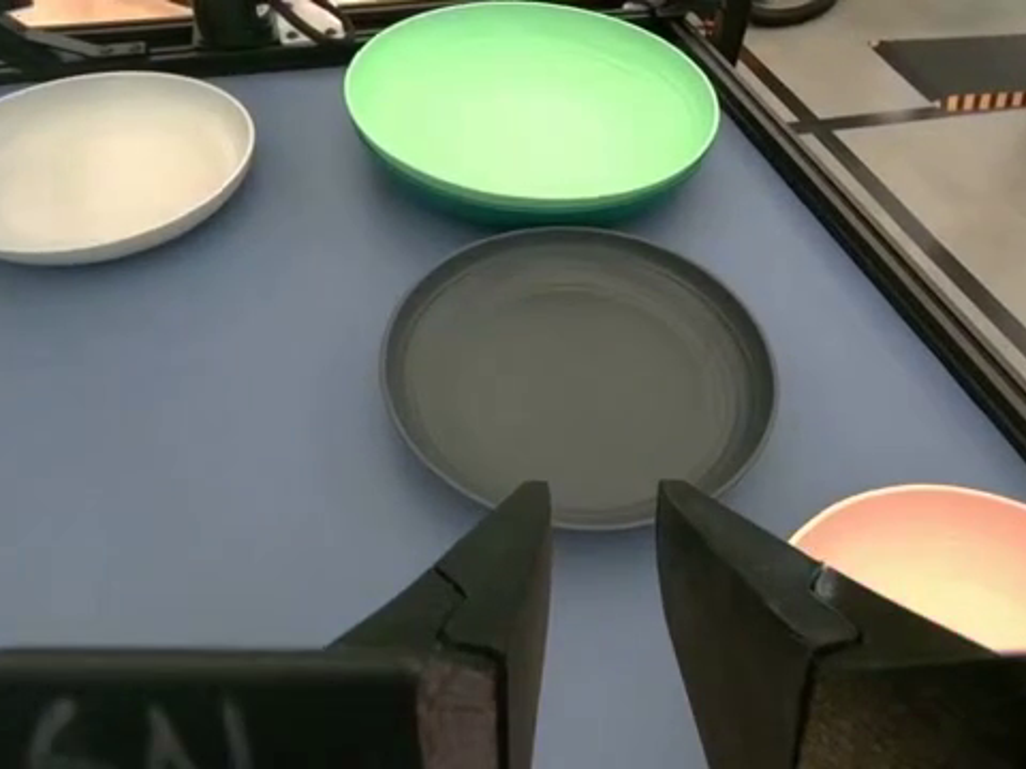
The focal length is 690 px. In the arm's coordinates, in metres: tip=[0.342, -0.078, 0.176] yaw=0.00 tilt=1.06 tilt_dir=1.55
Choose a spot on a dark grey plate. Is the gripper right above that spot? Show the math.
Dark grey plate: at (576, 374)
Spot straight below the gripper: (547, 767)
Error right in the picture ≈ 0.016 m
Error up in the picture ≈ 0.181 m
Picture right, in the arm's axes = (cos(yaw), sin(yaw)) = (cos(0.00), sin(0.00)) = (1.000, 0.000)
Picture up, in the arm's axes = (-sin(yaw), cos(yaw)) = (0.000, 1.000)
Move = error right × picture right + error up × picture up = 0.016 × (1.000, 0.000) + 0.181 × (0.000, 1.000) = (0.016, 0.181) m
New position = tip + move = (0.342, -0.078) + (0.016, 0.181) = (0.358, 0.103) m
Distance to move = √(0.016² + 0.181²) = 0.182 m
Lined up (within 0.02 m)? 0.182 ≥ 0.02, so no
